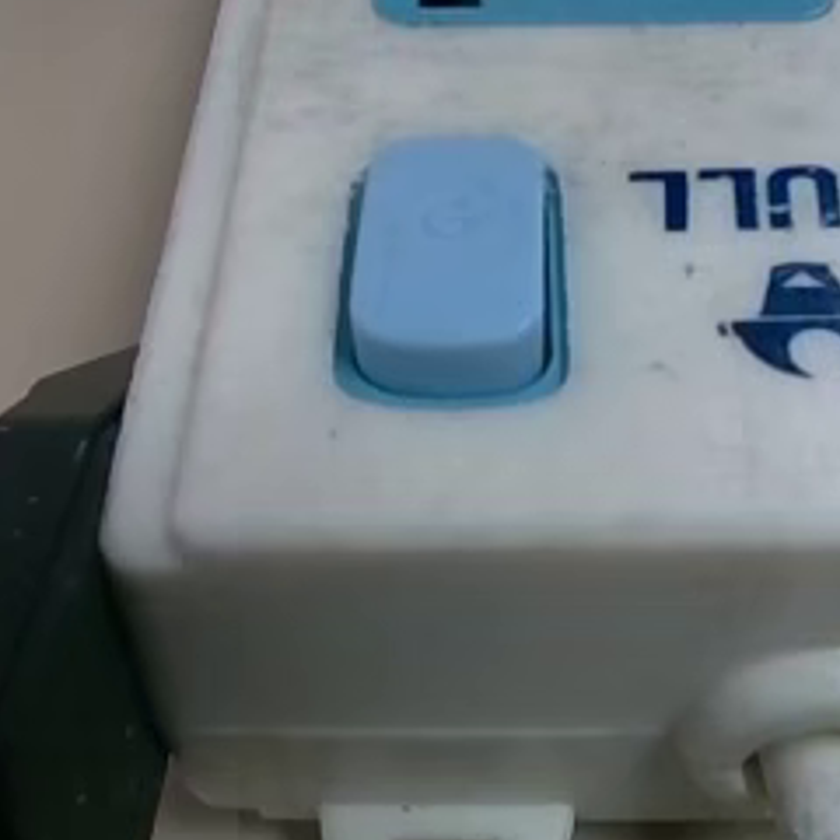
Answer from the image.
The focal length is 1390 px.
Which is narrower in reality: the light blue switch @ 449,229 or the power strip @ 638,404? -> the light blue switch
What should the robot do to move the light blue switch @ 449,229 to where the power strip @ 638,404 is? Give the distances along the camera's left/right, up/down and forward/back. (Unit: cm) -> right: 1.0 centimetres; down: 1.0 centimetres; back: 0.5 centimetres
